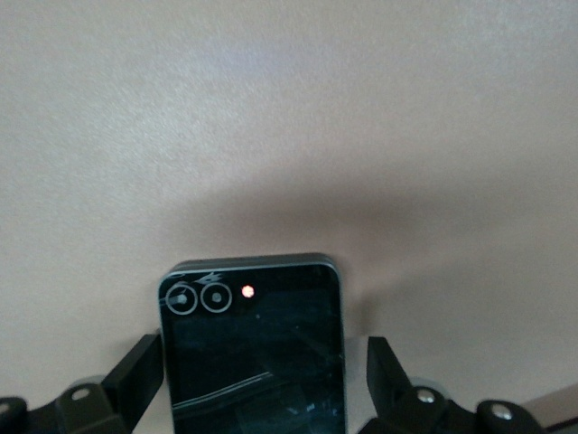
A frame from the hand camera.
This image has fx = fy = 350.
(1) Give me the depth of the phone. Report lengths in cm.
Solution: 14.1 cm.
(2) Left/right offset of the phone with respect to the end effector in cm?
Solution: 0.4 cm to the left, approximately.
